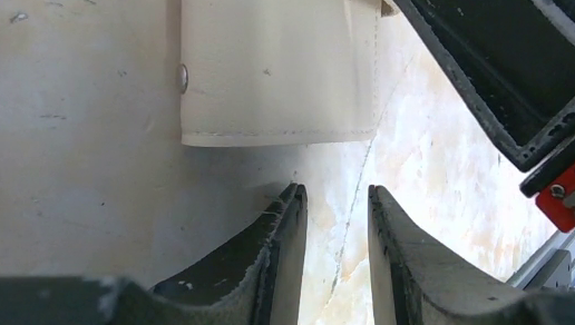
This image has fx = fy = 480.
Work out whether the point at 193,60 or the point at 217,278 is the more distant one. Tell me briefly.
The point at 193,60, by depth.
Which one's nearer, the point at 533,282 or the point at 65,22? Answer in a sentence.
The point at 65,22 sits closer.
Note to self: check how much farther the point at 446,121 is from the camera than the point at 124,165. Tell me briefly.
Looks like 11.9cm.
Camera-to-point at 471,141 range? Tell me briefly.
25.7cm from the camera.
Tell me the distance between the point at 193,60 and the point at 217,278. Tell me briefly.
roughly 5.7cm
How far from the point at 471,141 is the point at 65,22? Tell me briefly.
Approximately 21.5cm.
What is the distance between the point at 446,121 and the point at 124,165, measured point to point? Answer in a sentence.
It comes to 16.7cm.
